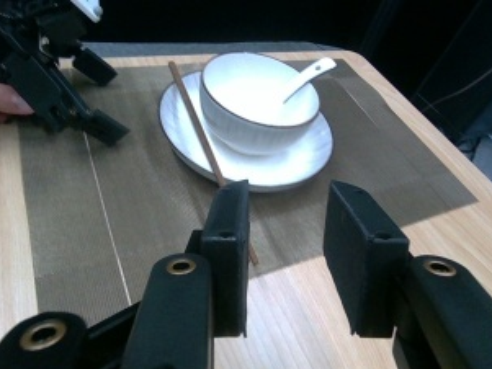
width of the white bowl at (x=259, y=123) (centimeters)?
11.1 cm
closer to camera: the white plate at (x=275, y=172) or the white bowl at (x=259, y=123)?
the white bowl
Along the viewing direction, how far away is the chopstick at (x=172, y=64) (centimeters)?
38.1 cm
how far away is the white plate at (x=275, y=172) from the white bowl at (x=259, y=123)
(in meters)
0.078 m
